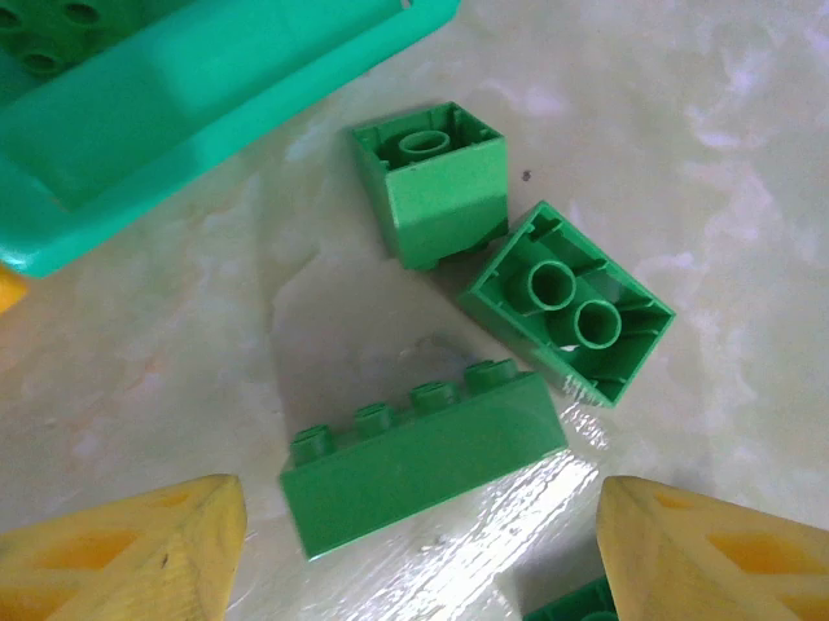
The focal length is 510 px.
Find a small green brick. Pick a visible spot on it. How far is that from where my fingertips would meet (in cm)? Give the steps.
Where the fingertips would meet: at (420, 469), depth ≈ 9.5 cm
Small green brick: at (434, 181), depth ≈ 12.3 cm
Forward = object depth - fingertip depth = 12.3 - 9.5 = 2.8 cm
Right of the fingertips ≈ 0.4 cm
Down from the fingertips ≈ -6.1 cm
Straight-line distance = √(forward² + right² + down²) = √(2.8² + 0.4² + (-6.1)²) = 6.7 cm
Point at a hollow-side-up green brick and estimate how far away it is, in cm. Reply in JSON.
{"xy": [570, 304], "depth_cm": 13.7}
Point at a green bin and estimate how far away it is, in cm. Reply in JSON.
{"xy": [169, 104], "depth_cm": 10.4}
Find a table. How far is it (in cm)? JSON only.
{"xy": [726, 155], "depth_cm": 16.9}
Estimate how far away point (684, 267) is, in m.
0.16
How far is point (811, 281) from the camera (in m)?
0.17
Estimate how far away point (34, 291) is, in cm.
13.2
